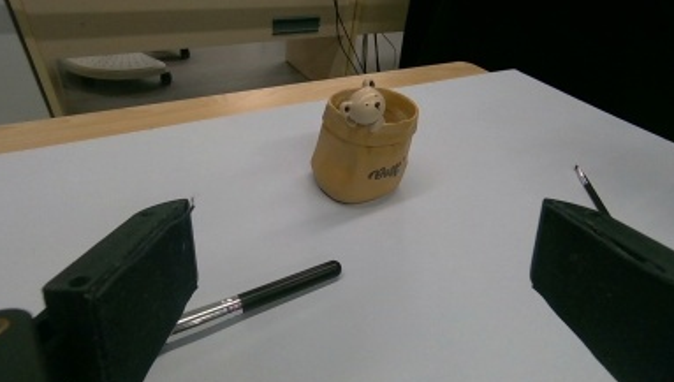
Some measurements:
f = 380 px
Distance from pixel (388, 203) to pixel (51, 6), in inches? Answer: 50.8
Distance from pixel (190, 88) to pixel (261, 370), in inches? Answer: 71.5
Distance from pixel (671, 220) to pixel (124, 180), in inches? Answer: 19.9
